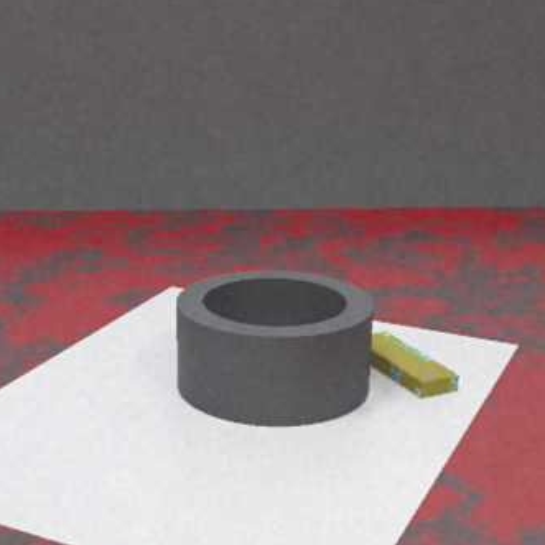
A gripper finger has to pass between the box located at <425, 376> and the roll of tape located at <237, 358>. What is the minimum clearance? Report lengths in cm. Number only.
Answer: 1.0
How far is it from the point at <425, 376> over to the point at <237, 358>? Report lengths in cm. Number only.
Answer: 10.9
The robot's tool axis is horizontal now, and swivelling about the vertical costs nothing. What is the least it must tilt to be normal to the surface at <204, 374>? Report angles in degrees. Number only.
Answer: 0
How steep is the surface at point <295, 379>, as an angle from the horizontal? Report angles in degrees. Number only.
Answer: 90
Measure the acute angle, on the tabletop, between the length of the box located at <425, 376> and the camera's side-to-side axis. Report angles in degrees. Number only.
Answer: 62
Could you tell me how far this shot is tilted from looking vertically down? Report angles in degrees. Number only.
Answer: 72
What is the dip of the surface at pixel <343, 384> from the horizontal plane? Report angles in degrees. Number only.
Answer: 90
